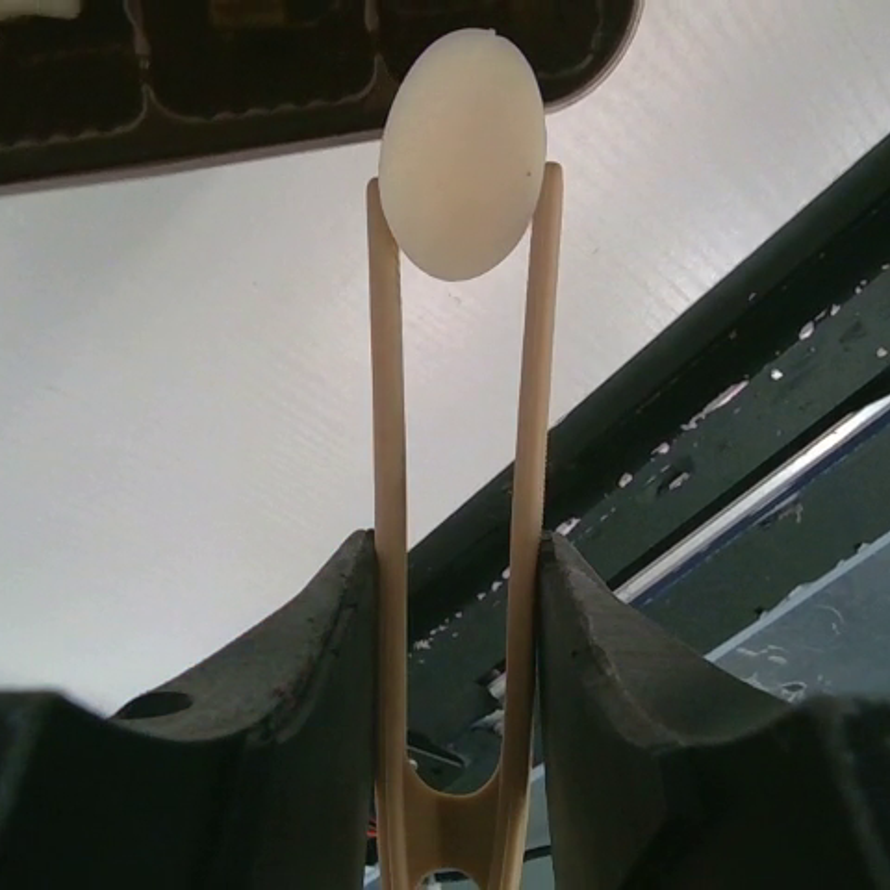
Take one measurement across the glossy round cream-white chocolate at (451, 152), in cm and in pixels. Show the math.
Physical size ≈ 2.9 cm
Endpoints: (382, 141), (542, 168)
Size in the image = √((542 - 382)² + (168 - 141)²) = 162 px
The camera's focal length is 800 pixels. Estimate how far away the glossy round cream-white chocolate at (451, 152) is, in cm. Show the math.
Distance from the camera = focal length · physical size / size in the image = 800 · 2.9 / 162 = 14.3 cm
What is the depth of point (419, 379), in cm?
25.6
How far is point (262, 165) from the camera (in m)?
0.21
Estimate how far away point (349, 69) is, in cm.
15.1
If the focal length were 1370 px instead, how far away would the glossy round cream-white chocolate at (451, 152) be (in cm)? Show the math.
Distance from the camera = focal length · physical size / size in the image = 1370 · 2.9 / 162 = 24.5 cm
